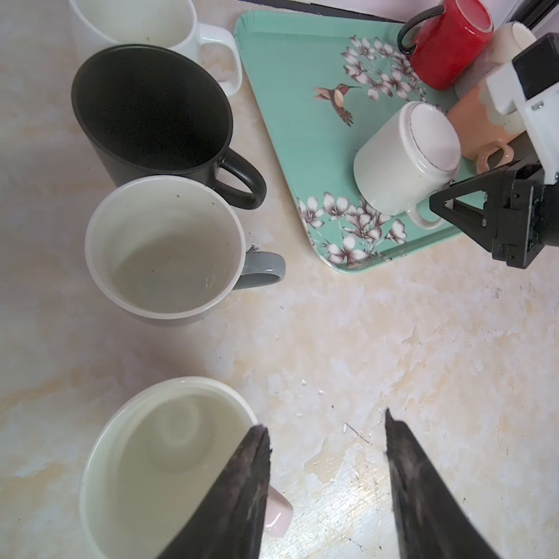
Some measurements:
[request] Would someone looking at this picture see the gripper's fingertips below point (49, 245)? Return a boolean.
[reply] true
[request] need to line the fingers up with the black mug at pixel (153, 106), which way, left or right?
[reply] left
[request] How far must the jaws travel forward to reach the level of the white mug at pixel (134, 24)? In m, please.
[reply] 0.237 metres
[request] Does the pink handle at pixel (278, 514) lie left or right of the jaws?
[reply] left
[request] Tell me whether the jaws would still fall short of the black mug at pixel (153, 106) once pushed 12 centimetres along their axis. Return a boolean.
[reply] true
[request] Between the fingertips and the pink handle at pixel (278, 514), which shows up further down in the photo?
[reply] the pink handle at pixel (278, 514)
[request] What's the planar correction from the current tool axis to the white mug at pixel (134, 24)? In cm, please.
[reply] left: 14.6 centimetres and up: 13.6 centimetres
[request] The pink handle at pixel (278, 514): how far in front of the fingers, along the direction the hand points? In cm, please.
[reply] 3.9 centimetres
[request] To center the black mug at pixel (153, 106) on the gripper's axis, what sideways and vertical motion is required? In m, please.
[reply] left: 0.123 metres and up: 0.083 metres
